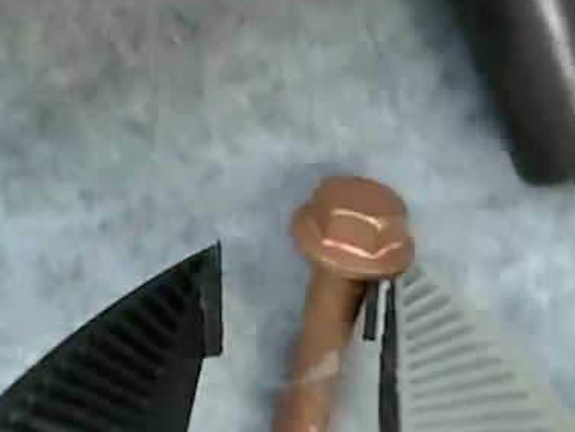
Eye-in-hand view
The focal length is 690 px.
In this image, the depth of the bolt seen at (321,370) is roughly 12 cm.
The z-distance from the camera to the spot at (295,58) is 11 cm.
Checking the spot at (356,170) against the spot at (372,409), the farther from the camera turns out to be the spot at (372,409).
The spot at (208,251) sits 12 cm from the camera.
